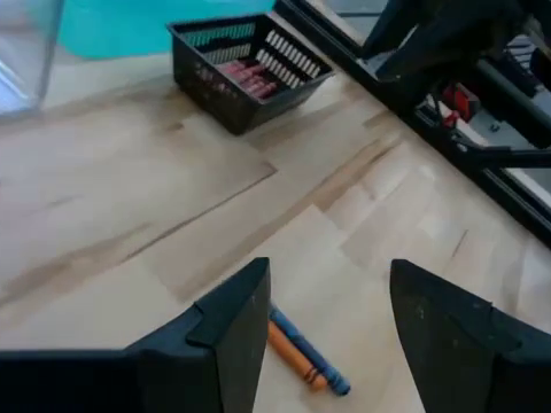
The gap from the gripper tips to the orange crayon at [288, 351] is around 142 millimeters.
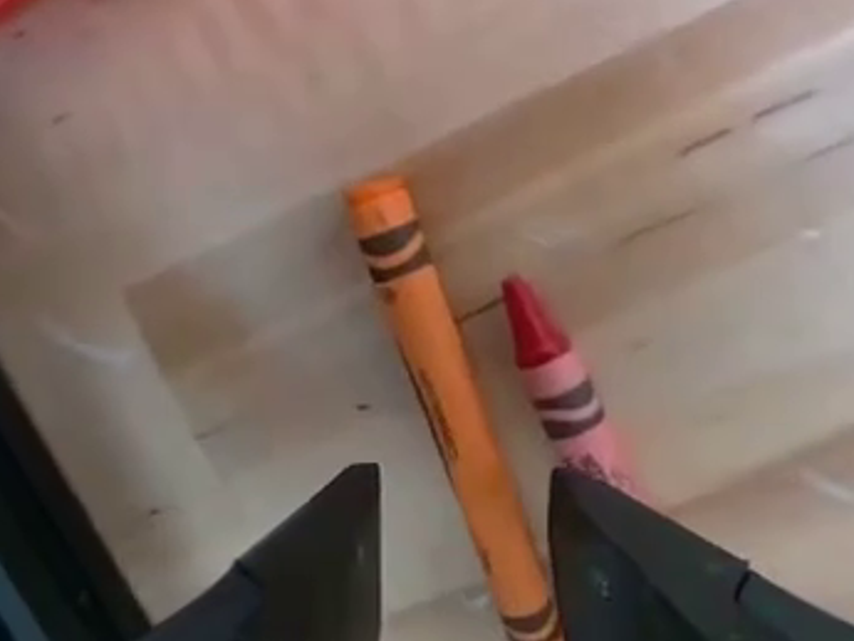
The gap from the gripper tips to the red crayon at [555, 377] is around 22 millimeters.
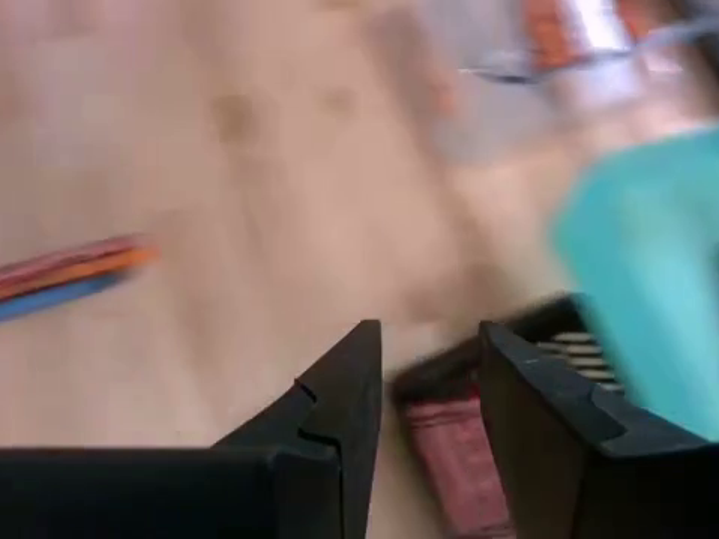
The gap from the gripper tips to the blue crayon is around 240 millimeters.
